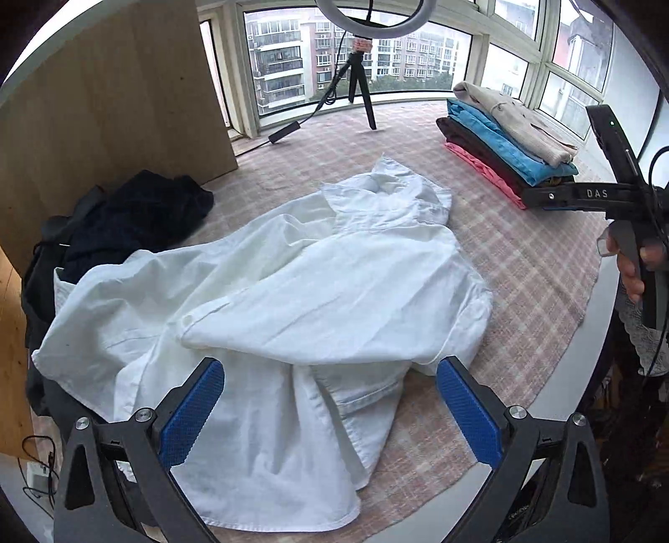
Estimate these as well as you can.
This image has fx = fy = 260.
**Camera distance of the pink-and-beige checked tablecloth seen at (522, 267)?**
about 0.280 meters

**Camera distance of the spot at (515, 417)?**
about 0.057 meters

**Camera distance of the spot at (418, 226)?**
about 0.262 meters

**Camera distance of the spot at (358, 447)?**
about 0.185 meters

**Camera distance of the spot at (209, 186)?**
about 0.385 meters

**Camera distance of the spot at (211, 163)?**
about 0.379 meters

